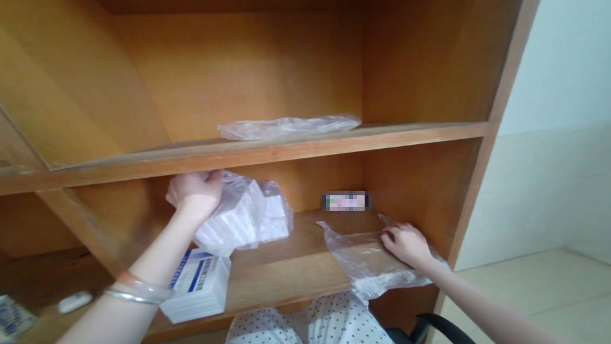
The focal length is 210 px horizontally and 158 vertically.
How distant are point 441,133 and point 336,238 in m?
0.362

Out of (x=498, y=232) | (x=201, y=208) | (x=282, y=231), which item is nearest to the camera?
(x=201, y=208)

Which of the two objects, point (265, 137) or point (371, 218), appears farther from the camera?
point (371, 218)

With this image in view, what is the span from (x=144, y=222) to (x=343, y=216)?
481 millimetres

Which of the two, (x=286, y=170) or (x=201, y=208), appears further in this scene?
(x=286, y=170)

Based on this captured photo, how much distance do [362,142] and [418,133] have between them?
78mm

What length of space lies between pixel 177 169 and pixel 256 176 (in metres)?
0.408

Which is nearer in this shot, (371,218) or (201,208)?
(201,208)

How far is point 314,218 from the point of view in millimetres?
622

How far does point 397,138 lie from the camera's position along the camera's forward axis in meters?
0.273

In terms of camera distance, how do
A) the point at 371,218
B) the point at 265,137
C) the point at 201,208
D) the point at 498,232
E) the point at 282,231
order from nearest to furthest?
the point at 201,208, the point at 265,137, the point at 282,231, the point at 371,218, the point at 498,232

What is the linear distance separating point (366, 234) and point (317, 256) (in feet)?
0.501

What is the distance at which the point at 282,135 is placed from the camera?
0.349 metres

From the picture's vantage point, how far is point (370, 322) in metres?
0.425

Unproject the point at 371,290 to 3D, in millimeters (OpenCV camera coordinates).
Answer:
(119, 278, 348)

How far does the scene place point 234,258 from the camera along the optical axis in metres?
0.464

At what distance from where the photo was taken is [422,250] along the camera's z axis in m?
0.385

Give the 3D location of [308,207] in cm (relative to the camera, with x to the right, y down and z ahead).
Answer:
(1.0, 15.3, 67.3)

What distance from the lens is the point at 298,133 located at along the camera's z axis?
0.328 meters

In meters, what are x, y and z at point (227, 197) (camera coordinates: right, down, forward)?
(-0.119, 0.052, 0.316)

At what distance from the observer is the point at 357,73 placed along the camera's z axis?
578 mm

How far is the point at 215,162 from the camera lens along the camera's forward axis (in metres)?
0.231

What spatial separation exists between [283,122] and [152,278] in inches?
11.97
